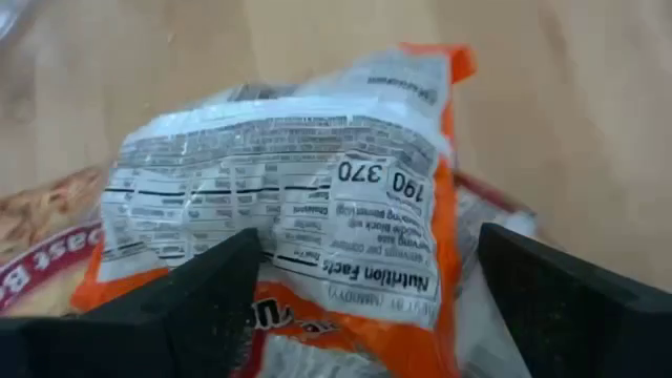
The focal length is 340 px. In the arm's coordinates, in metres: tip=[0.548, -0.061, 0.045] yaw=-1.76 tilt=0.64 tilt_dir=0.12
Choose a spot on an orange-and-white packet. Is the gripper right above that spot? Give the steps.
Orange-and-white packet: pixel (305, 200)
Where the gripper would land: (367, 246)
Error right in the image ≈ -0.014 m
Error up in the image ≈ 0.011 m
Image right, in the arm's axes = (cos(yaw), sin(yaw)) = (cos(-1.76), sin(-1.76)) = (-0.188, -0.982)
Image up, in the arm's axes = (-sin(yaw), cos(yaw)) = (0.982, -0.188)
Move = error right · image right + error up · image up = -0.014 · (-0.188, -0.982) + 0.011 · (0.982, -0.188) = (0.013, 0.012) m
Target = tip + move = (0.548, -0.061) + (0.013, 0.012) = (0.561, -0.049) m
Length of the move = √(0.013² + 0.012²) = 0.018 m
Lined up (within 0.02 m)? 0.018 < 0.02, so yes
